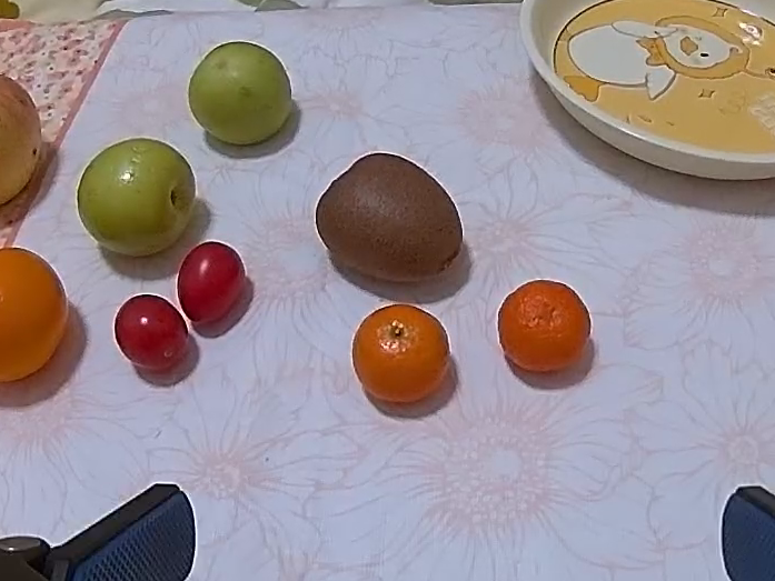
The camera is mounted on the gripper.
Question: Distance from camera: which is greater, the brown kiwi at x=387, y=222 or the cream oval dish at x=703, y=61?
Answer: The farther one is the cream oval dish.

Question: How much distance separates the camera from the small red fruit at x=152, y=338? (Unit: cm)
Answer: Close to 31.5 centimeters.

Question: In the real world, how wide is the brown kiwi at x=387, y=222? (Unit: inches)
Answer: That'd be about 2.1 inches.

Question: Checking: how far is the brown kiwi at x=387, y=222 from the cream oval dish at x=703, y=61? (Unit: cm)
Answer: Close to 22.5 centimeters.

